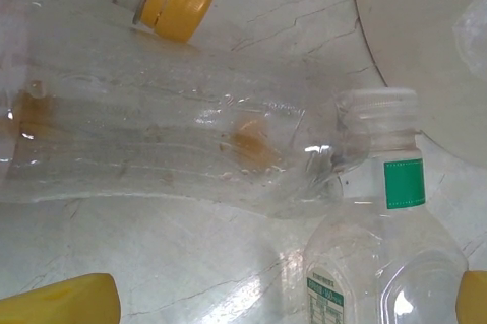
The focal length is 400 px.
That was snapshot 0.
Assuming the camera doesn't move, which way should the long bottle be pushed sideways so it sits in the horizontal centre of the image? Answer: right
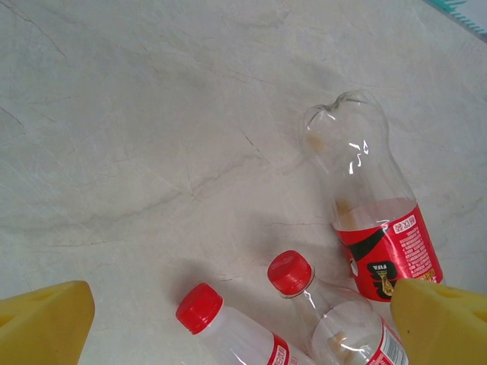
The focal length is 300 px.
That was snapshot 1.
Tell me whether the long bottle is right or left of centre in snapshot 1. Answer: right
